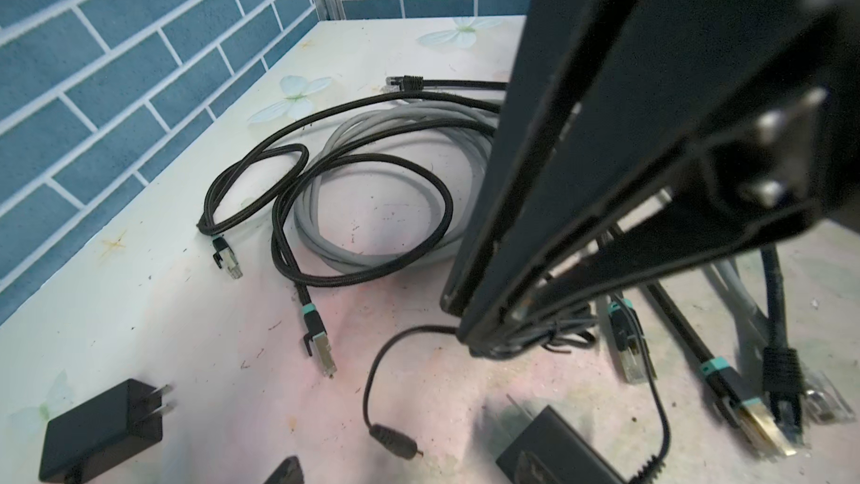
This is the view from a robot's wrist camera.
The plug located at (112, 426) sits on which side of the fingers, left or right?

left

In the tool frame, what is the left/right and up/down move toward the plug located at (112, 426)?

left: 165 mm; down: 59 mm

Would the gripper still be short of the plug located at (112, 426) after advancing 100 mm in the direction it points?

nope

